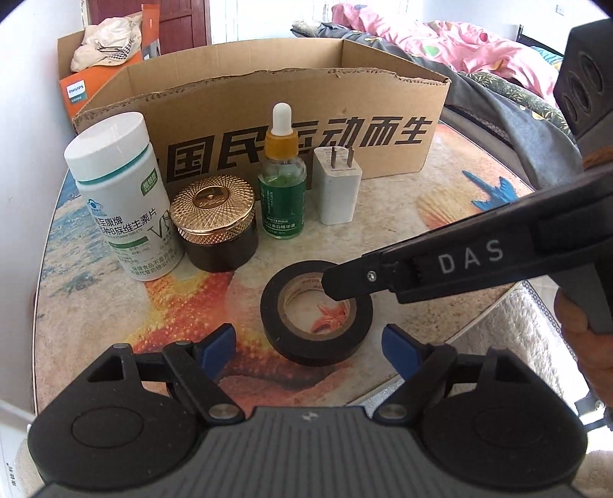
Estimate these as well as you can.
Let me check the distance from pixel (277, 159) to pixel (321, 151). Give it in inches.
About 2 in, straight-line.
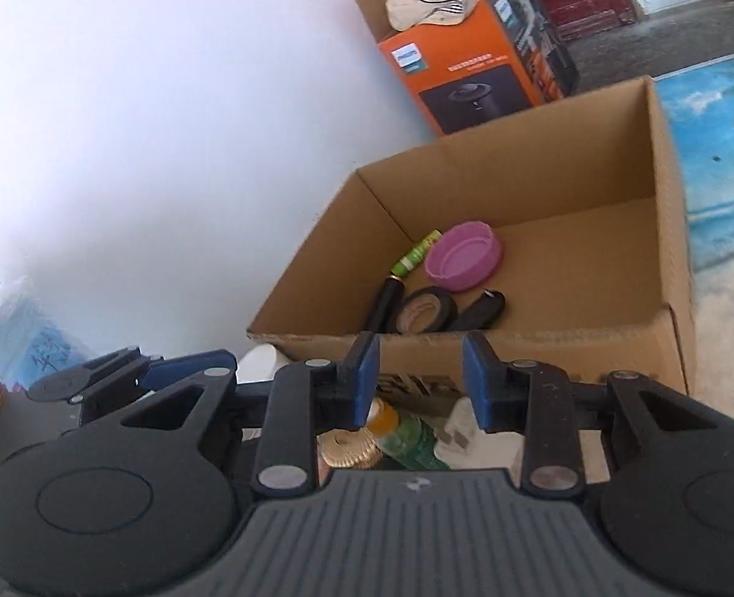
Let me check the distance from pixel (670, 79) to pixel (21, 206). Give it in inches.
About 44 in, straight-line.
